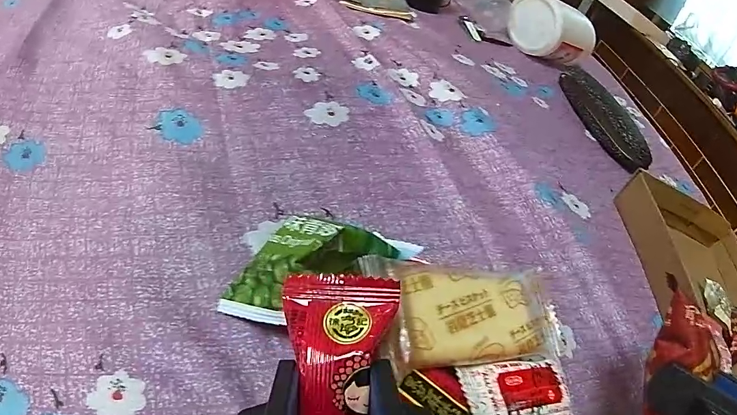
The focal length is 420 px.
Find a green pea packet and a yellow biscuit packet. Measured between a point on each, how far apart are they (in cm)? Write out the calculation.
Green pea packet: at (296, 261), depth: about 13.5 cm
Yellow biscuit packet: at (467, 314), depth: about 15.0 cm
Difference across the image: about 6.5 cm
Depth difference = 15.0 - 13.5 = 1.5 cm
Total distance = sqrt(difference across the image^2 + depth difference^2) = sqrt(6.5^2 + 1.5^2) = 6.7 cm
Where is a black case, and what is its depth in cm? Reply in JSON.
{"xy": [603, 119], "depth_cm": 34.7}
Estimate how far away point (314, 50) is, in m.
0.282
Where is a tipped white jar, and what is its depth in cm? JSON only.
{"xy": [548, 24], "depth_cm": 39.3}
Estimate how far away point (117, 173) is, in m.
0.173
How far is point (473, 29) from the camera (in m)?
0.419
